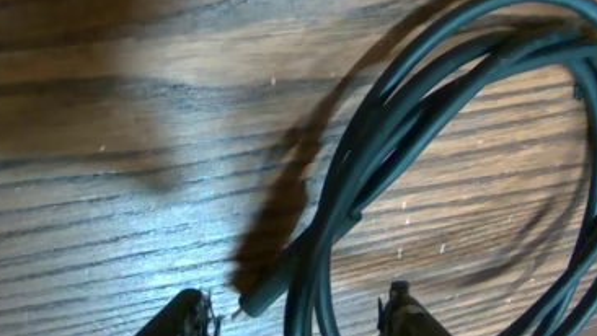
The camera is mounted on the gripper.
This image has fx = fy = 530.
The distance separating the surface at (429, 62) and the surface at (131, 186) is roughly 6.6 cm.
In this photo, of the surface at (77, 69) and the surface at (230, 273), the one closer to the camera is the surface at (77, 69).
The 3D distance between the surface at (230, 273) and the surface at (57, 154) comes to 4.8 cm.
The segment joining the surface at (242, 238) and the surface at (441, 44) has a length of 6.1 cm.
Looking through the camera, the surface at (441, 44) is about 10.9 cm away.
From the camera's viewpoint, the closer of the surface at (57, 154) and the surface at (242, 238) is the surface at (57, 154).
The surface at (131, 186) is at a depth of 10.6 cm.
